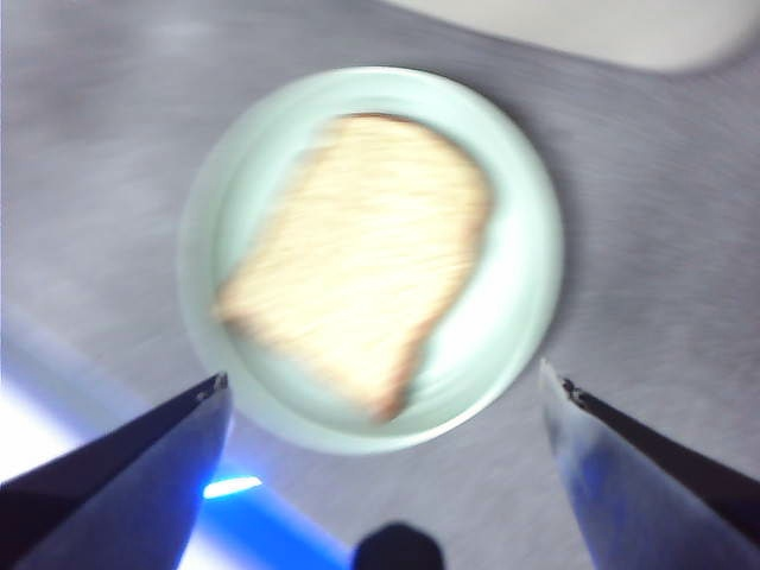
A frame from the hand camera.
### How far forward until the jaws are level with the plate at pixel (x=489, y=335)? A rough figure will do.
128 mm

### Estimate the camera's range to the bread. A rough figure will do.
279 mm

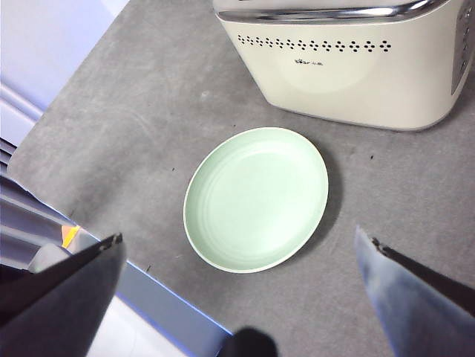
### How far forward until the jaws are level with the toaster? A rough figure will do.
206 mm

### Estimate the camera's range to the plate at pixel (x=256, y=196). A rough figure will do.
438 mm

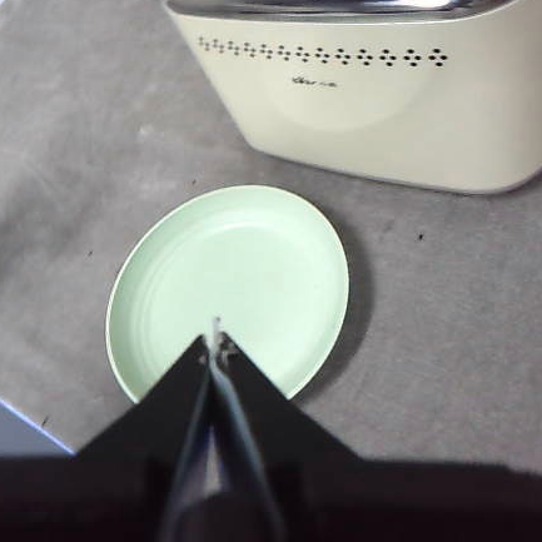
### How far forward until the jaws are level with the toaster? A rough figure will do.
204 mm

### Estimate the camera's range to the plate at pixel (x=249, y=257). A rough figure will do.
456 mm

